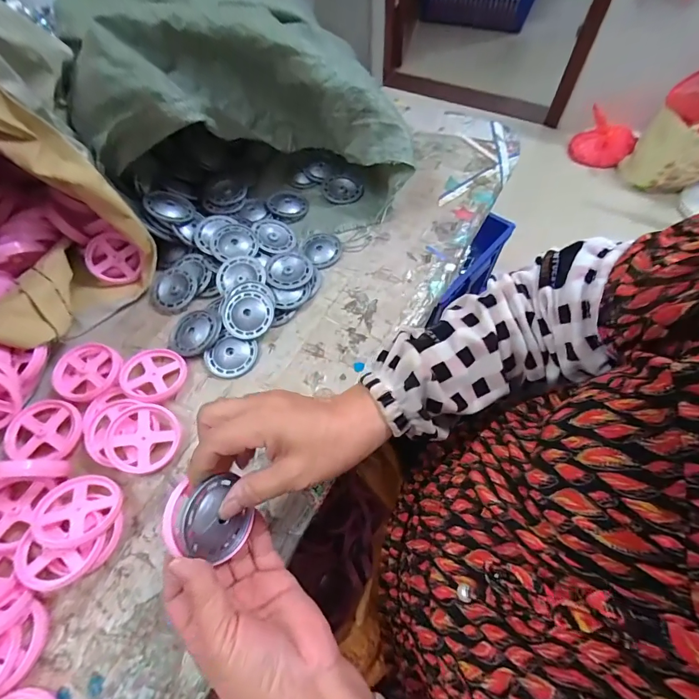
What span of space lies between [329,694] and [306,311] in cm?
33.9

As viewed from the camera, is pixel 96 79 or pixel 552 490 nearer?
pixel 552 490

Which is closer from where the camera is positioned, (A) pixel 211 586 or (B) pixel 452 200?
(A) pixel 211 586

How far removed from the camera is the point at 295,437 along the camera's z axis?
0.25m

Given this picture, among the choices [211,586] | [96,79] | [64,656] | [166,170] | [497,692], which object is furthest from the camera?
[166,170]

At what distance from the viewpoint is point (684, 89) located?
1601 millimetres

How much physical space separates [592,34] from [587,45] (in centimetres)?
5.6

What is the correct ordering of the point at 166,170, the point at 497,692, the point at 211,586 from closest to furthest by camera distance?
the point at 497,692 → the point at 211,586 → the point at 166,170

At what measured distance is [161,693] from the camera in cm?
28.5

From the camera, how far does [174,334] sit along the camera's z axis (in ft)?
1.45

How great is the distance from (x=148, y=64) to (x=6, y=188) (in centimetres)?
24.3

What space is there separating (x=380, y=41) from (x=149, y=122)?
2.25 meters

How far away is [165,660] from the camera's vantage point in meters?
0.29

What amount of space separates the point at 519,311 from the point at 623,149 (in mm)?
2193

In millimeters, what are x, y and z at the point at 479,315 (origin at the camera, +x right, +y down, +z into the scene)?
(106, -28, 308)

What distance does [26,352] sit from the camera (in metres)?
0.41

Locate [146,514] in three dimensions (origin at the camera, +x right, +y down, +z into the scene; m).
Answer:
(-0.188, 0.153, 0.351)

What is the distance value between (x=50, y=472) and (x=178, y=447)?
0.10 meters

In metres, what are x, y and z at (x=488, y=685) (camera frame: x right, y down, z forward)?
(0.071, 0.173, 0.194)

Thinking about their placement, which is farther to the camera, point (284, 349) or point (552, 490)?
point (284, 349)

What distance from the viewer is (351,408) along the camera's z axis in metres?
0.27

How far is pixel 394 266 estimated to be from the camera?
0.48 metres

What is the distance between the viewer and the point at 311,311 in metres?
0.45
